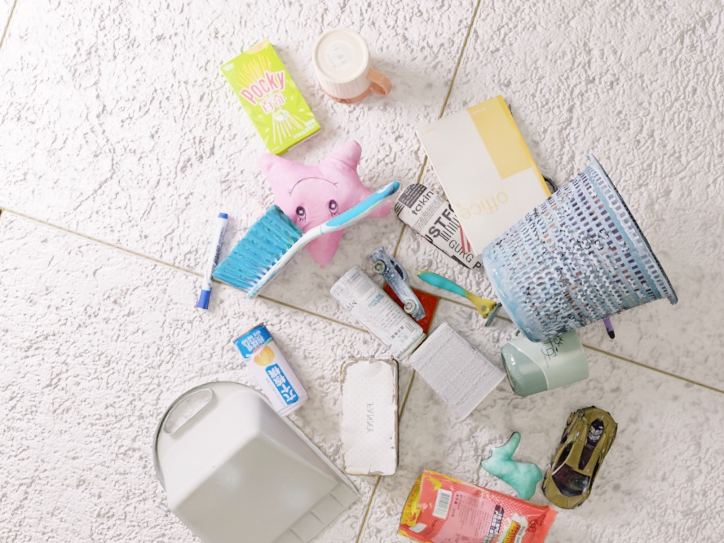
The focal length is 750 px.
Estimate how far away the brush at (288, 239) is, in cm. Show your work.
Opposite edges: (242, 290), (396, 180)
True size parallel to the image plane: about 25.9 cm
Apparent size = sqrt((396 - 242)^2 + (290 - 180)^2) = 189 px
Depth = focal length * true size / apparent size = 750 * 25.9 / 189 = 102.8 cm
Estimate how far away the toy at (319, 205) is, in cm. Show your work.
Opposite edges: (296, 162), (324, 267)
True size parallel to the image plane: about 15.6 cm
Apparent size = sqrt((324 - 296)^2 + (267 - 162)^2) = 109 px
Depth = focal length * true size / apparent size = 750 * 15.6 / 109 = 107.3 cm
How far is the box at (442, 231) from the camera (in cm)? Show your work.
Opposite edges: (395, 201), (481, 266)
True size parallel to the image plane: about 15.6 cm
Apparent size = sqrt((481 - 395)^2 + (266 - 201)^2) = 108 px
Depth = focal length * true size / apparent size = 750 * 15.6 / 108 = 108.3 cm
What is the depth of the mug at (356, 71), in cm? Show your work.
Opposite edges: (323, 33), (364, 98)
True size parallel to the image plane: about 11.0 cm
Apparent size = sqrt((364 - 323)^2 + (98 - 33)^2) = 77 px
Depth = focal length * true size / apparent size = 750 * 11.0 / 77 = 107.1 cm
